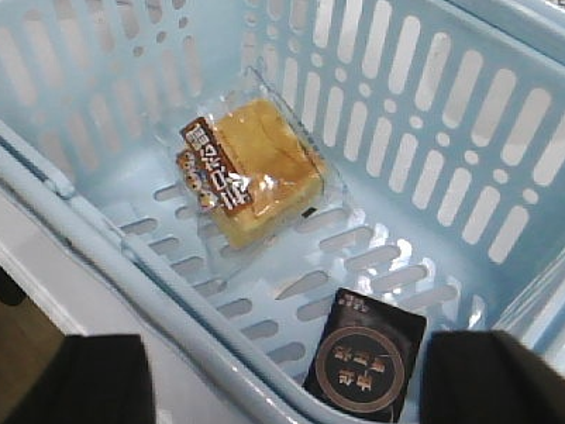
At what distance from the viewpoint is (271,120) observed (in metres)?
0.45

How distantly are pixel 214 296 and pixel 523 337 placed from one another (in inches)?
9.26

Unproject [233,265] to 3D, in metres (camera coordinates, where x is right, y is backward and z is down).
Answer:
(-0.032, -0.442, 0.034)

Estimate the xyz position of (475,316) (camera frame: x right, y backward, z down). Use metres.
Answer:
(0.118, -0.429, 0.064)

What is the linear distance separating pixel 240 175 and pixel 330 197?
0.08 metres

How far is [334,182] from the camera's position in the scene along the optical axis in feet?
1.57

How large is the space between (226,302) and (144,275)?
0.634 feet

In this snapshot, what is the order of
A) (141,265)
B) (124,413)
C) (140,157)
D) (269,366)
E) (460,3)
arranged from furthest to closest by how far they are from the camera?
(140,157) > (460,3) > (141,265) > (269,366) > (124,413)

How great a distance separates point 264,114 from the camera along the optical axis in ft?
1.47

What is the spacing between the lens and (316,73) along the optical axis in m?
0.44

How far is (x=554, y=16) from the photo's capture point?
314 millimetres

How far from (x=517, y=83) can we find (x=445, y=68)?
4.0 centimetres

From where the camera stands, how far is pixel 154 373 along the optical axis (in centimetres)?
40.9

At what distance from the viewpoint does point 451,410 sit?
9.5 cm

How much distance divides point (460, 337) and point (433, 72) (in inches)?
11.10

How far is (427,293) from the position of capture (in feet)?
1.43

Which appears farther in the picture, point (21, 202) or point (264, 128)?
point (264, 128)

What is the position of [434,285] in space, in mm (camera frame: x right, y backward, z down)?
(96, -440, 46)

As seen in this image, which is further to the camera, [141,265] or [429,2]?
[429,2]

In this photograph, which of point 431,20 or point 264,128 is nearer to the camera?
point 431,20

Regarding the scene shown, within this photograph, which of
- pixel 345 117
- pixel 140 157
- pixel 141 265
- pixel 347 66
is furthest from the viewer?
pixel 140 157

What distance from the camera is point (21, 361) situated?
122.2 centimetres

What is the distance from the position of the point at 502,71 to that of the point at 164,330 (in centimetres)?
21.1
